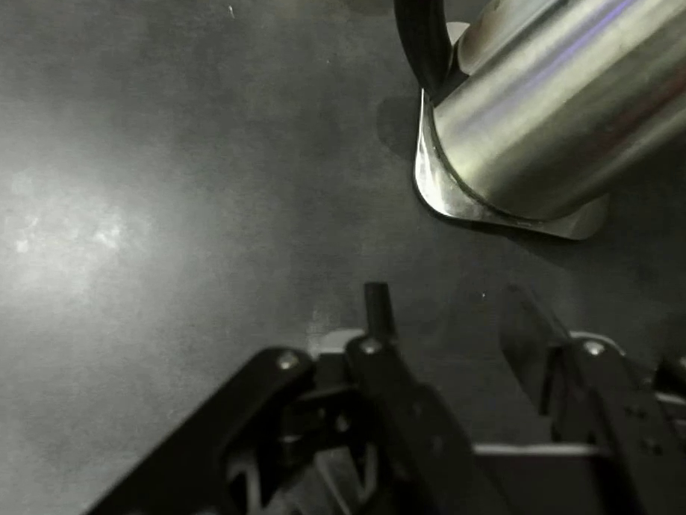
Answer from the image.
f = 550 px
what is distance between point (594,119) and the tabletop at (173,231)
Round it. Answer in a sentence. They're about 26 centimetres apart.
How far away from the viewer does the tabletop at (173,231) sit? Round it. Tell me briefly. Estimated at 36 centimetres.
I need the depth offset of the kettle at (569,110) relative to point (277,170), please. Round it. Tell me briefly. Estimated -9 centimetres.
